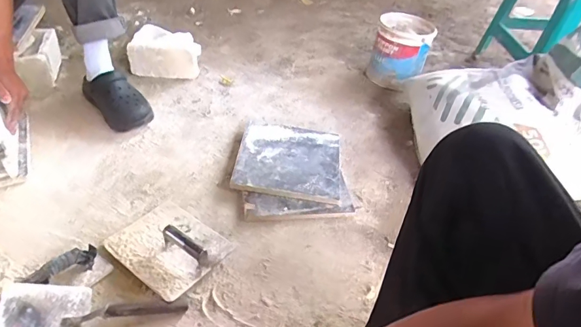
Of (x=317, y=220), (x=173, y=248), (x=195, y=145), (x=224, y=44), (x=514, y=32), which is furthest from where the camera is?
(x=514, y=32)

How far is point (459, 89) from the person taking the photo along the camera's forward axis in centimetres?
102.7

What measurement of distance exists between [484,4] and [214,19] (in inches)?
57.98

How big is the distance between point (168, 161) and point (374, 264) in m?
0.515

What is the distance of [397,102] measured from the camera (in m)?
1.259

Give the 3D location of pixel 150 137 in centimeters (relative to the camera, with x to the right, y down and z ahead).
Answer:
(-34.2, -6.3, 101.9)

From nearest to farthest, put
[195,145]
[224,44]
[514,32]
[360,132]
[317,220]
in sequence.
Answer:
[317,220]
[195,145]
[360,132]
[224,44]
[514,32]

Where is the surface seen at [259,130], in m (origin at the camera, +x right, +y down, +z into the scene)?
(-0.078, -0.083, 1.046)

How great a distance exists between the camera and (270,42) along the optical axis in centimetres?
140.1

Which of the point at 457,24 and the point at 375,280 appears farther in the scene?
the point at 457,24

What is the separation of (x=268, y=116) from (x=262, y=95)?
8.2 centimetres

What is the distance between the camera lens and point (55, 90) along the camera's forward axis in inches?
43.17

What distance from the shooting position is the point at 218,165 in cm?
98.1

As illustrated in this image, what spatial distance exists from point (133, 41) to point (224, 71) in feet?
0.888

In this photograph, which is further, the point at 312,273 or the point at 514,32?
the point at 514,32

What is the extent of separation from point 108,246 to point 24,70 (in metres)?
0.551

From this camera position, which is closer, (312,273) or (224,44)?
(312,273)

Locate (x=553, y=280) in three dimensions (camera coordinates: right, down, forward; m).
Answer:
(0.189, 0.084, 0.300)

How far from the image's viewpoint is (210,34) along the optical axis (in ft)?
4.648

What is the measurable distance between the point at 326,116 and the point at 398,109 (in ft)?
0.729

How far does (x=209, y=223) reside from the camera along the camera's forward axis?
860mm

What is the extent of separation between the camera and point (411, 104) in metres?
1.197

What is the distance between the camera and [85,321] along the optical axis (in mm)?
684
